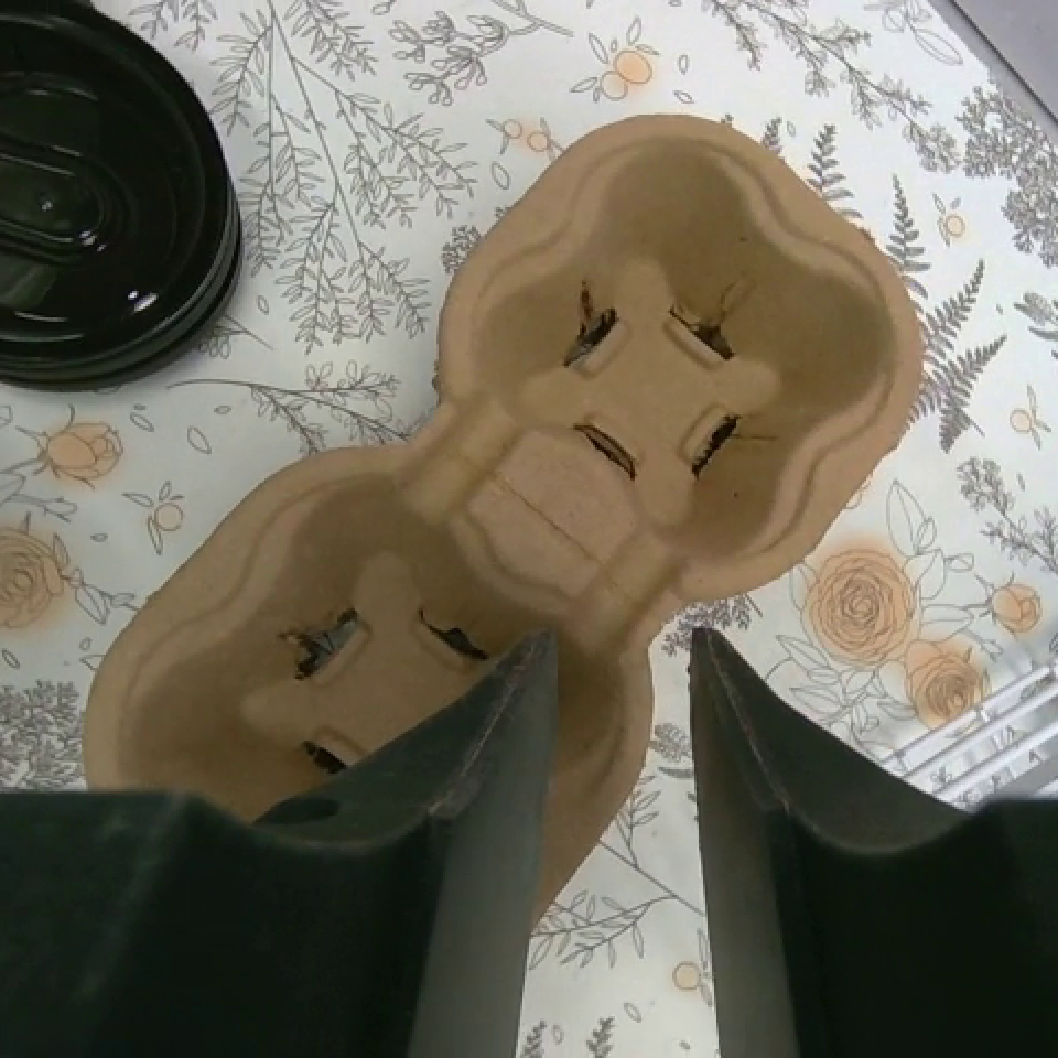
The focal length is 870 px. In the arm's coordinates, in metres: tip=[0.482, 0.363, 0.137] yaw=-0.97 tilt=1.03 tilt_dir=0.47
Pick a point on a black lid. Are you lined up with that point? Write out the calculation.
Black lid: at (82, 221)
Spot straight below the gripper: (581, 654)
Offset right in the picture ≈ -0.126 m
Offset up in the picture ≈ 0.111 m
Picture right, in the arm's axes = (cos(yaw), sin(yaw)) = (cos(-0.97), sin(-0.97)) = (0.565, -0.825)
Picture up, in the arm's axes = (-sin(yaw), cos(yaw)) = (0.825, 0.565)
Move = offset right × picture right + offset up × picture up = -0.126 × (0.565, -0.825) + 0.111 × (0.825, 0.565) = (0.020, 0.167) m
New position = tip + move = (0.482, 0.363) + (0.020, 0.167) = (0.502, 0.530) m
Distance to move = √(0.020² + 0.167²) = 0.168 m
Lined up (within 0.02 m)? 0.168 ≥ 0.02, so no
